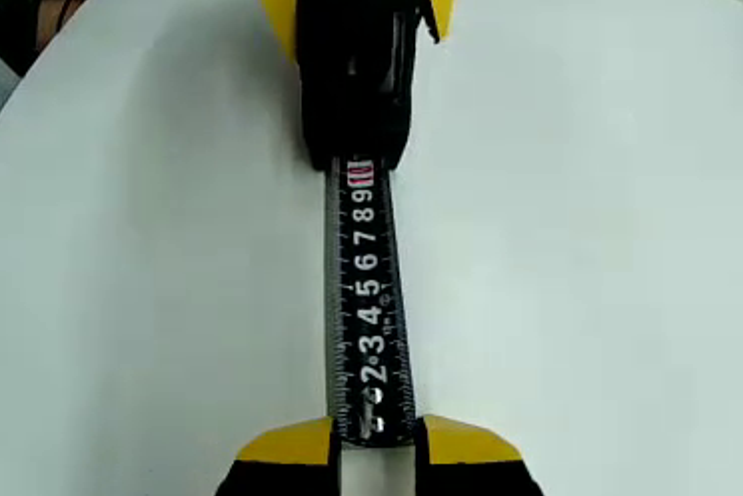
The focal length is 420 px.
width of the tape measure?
Approx. 2.5 centimetres
